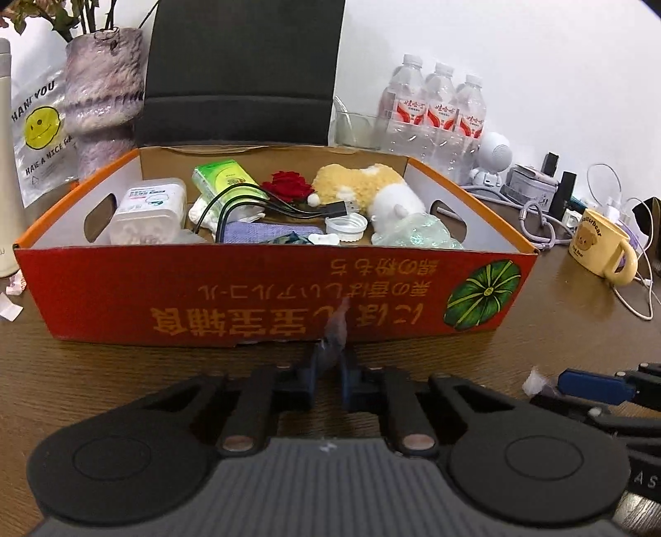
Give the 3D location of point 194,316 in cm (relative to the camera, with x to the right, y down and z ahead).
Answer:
(-6.9, 2.0, 14.8)

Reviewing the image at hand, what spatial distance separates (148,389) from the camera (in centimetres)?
13.6

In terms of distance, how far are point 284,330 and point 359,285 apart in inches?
1.87

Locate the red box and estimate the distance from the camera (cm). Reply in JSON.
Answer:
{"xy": [264, 289], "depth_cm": 14.5}

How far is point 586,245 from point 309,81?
46.0 cm

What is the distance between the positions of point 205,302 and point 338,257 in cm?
6.9

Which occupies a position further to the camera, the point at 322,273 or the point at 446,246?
the point at 446,246

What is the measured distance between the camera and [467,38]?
397 millimetres

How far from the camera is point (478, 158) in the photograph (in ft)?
1.676

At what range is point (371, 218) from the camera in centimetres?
30.1

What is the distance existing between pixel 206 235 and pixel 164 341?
13.2 centimetres

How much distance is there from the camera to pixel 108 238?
0.695ft

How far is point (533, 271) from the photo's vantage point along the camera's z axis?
30.9 cm

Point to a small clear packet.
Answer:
(335,330)

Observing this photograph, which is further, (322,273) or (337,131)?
(337,131)

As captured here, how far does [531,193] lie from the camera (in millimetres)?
537

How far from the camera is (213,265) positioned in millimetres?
131

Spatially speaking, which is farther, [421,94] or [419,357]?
[421,94]

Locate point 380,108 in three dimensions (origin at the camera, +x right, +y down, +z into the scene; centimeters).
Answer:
(8.9, -29.0, 46.8)
